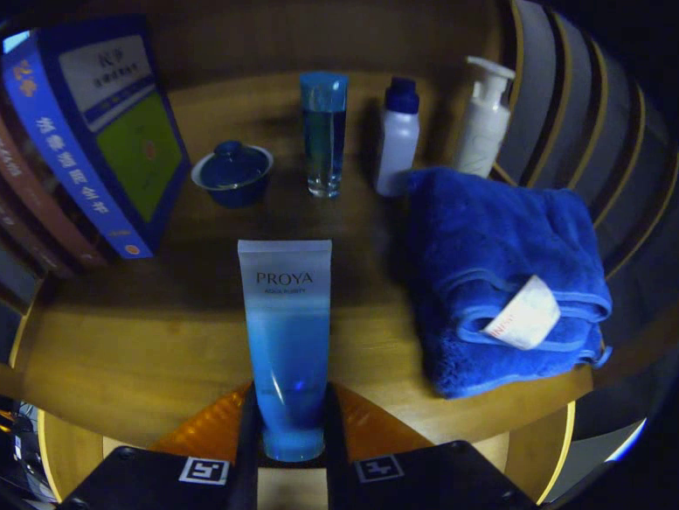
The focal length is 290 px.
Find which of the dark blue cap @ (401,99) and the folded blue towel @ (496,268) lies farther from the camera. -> the dark blue cap
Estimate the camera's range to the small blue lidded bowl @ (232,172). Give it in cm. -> 24.3 centimeters
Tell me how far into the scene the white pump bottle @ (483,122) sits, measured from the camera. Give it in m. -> 0.223 meters
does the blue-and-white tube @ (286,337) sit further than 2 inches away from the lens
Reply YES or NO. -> YES
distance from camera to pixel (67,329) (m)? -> 0.172 meters
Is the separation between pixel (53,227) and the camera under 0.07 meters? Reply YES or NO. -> NO
